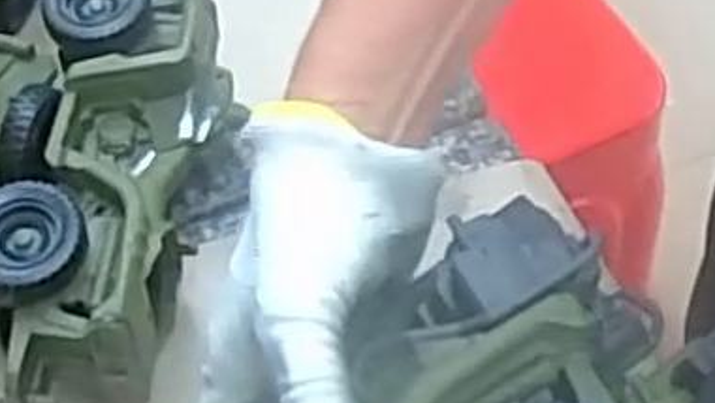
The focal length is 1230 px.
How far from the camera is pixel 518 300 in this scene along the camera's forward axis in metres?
0.341

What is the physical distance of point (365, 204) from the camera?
395 mm

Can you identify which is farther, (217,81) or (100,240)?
(217,81)

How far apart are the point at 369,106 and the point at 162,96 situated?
0.136 m

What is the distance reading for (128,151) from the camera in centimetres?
49.9

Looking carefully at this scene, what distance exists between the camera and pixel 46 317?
444 mm

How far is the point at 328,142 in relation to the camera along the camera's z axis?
392 millimetres

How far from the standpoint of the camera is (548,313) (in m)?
0.338

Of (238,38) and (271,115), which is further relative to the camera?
(238,38)

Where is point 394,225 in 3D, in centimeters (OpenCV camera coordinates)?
(1.2, 0.8, 40.2)

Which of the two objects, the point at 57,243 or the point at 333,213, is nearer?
the point at 333,213

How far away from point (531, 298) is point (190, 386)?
0.645ft

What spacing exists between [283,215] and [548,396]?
0.332 ft

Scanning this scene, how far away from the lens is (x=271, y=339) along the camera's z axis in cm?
38.0

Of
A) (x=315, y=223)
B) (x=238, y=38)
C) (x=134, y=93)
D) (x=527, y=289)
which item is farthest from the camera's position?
(x=238, y=38)

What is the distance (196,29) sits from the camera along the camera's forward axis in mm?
499

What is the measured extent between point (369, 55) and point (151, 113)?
0.146m

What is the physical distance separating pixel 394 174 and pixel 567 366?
0.089 metres

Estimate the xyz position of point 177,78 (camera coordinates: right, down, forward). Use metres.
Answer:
(-0.073, -0.050, 0.496)

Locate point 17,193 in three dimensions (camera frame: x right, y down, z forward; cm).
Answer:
(-12.6, -0.3, 45.0)

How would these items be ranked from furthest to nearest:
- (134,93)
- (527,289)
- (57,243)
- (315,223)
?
(134,93)
(57,243)
(315,223)
(527,289)

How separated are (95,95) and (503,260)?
8.34 inches

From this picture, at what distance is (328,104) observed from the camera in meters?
0.390
